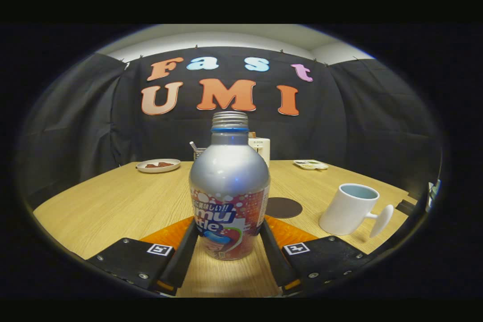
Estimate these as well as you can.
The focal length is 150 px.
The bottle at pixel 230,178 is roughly 0.060 m across.
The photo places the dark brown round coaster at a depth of 0.236 m.
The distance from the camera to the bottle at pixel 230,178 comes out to 0.095 m.
